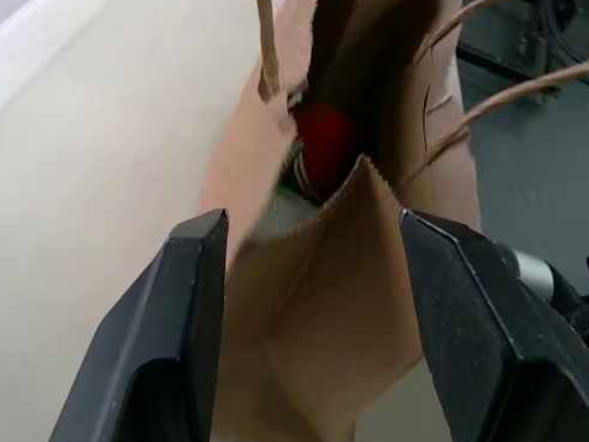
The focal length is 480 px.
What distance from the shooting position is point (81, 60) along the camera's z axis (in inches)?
13.53

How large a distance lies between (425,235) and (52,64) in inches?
13.42

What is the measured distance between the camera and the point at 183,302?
65 millimetres

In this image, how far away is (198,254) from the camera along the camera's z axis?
0.240ft

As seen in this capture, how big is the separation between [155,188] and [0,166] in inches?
3.63

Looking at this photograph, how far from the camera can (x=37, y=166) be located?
277 millimetres

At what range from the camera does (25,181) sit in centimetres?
26.9

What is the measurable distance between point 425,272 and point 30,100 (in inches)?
12.40

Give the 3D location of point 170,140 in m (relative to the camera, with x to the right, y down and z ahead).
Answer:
(-0.084, -0.054, 0.313)

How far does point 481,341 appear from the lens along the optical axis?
67 millimetres

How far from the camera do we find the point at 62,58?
0.341 metres

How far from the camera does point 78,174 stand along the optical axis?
28.0cm

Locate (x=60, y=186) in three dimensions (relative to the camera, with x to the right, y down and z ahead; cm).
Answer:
(-13.8, -2.1, 27.1)

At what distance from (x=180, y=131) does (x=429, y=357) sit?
27.0 cm

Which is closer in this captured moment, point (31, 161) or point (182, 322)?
point (182, 322)

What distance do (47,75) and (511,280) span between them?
0.350 m

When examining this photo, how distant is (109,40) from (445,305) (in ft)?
1.217

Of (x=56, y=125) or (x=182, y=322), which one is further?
(x=56, y=125)

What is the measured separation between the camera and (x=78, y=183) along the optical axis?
0.275 meters

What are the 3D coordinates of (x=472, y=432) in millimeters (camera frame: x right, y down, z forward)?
(26, 31, 70)
